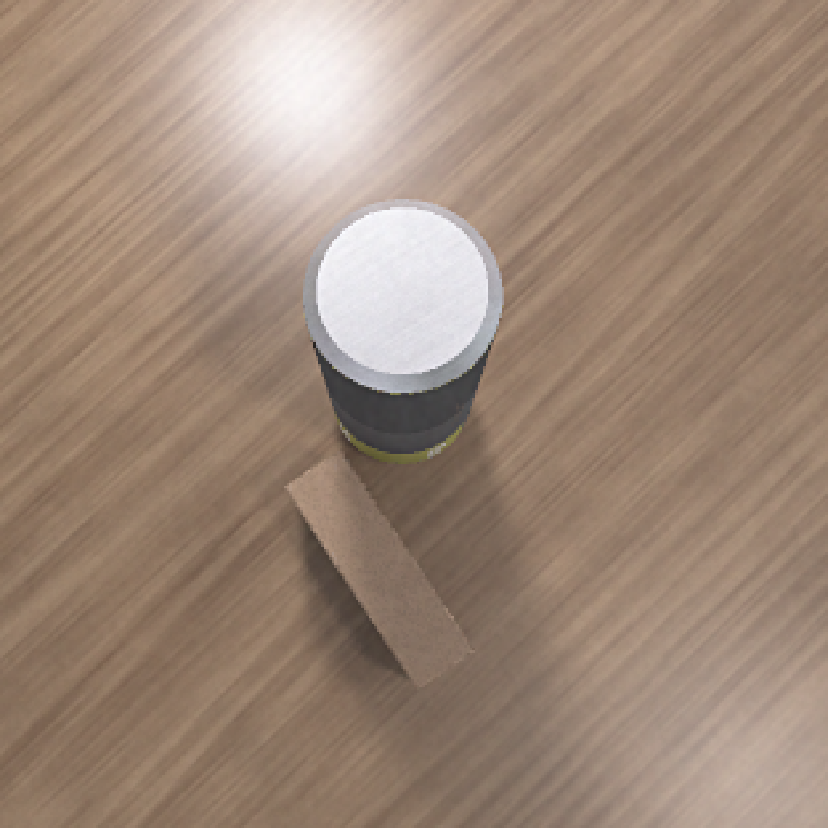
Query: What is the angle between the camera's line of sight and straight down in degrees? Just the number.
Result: 11
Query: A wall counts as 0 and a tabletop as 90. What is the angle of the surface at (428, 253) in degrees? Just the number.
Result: 90
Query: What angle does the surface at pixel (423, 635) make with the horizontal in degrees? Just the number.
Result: 0
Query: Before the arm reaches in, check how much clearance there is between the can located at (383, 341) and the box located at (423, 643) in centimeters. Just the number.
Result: 0.8
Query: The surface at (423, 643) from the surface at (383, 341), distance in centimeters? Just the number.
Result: 11.8
